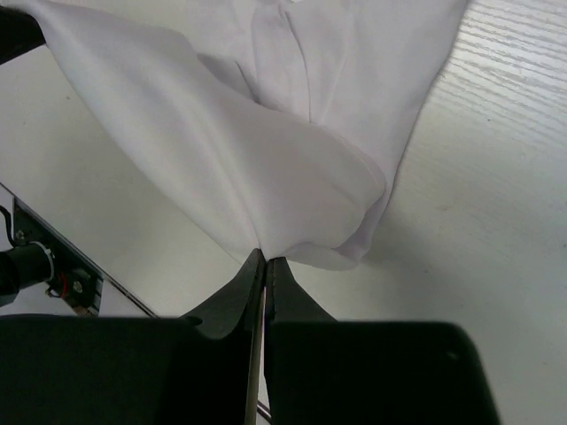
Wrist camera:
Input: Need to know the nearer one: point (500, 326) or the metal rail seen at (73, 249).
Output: point (500, 326)
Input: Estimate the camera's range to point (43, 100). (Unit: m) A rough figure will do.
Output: 0.47
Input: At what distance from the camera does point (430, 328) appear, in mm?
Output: 34
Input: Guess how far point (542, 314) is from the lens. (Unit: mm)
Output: 243
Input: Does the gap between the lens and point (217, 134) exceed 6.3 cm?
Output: Yes.
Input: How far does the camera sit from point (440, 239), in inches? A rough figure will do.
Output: 10
